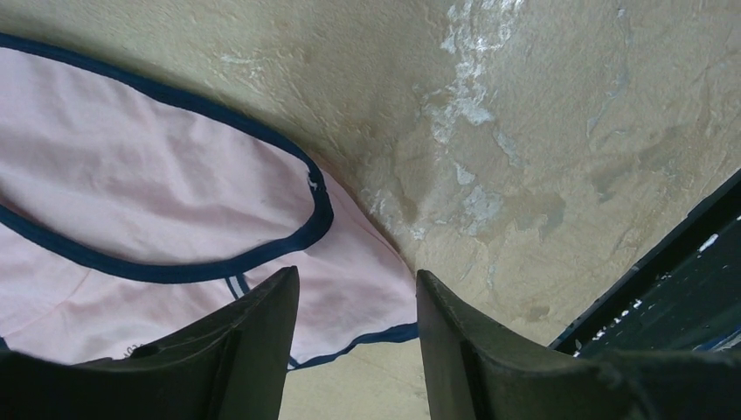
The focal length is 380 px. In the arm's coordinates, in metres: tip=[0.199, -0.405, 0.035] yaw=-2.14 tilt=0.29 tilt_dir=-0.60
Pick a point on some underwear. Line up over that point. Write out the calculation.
Underwear: at (165, 200)
Where the gripper would land: (358, 240)
Gap right in the picture ≈ -0.078 m
Gap up in the picture ≈ 0.022 m
Picture right, in the arm's axes = (cos(yaw), sin(yaw)) = (cos(-2.14), sin(-2.14)) = (-0.539, -0.842)
Picture up, in the arm's axes = (-sin(yaw), cos(yaw)) = (0.842, -0.539)
Move = gap right × picture right + gap up × picture up = -0.078 × (-0.539, -0.842) + 0.022 × (0.842, -0.539) = (0.061, 0.054) m
Goal = tip + move = (0.199, -0.405) + (0.061, 0.054) = (0.260, -0.351) m
Distance to move = √(0.061² + 0.054²) = 0.081 m
Lined up before moving (within 0.02 m)? 0.081 ≥ 0.02, so no
